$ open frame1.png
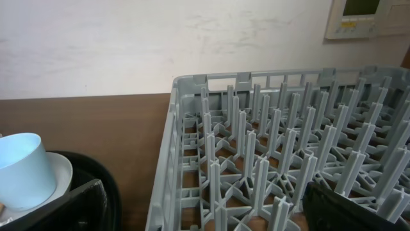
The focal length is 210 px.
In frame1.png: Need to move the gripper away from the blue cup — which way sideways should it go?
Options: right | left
right

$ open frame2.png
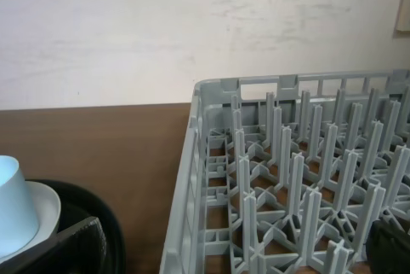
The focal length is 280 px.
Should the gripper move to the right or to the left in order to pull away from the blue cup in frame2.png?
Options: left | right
right

